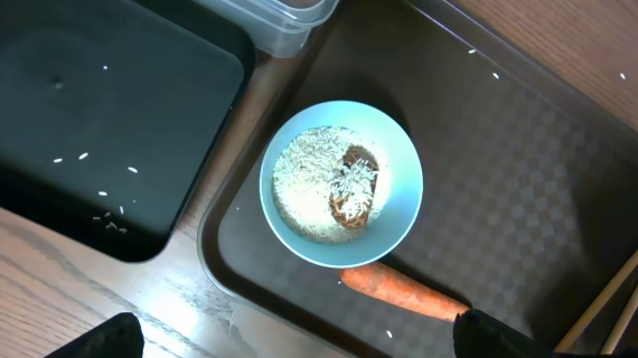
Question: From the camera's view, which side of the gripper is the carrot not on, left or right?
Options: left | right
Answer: left

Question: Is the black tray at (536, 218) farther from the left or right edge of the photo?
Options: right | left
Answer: left

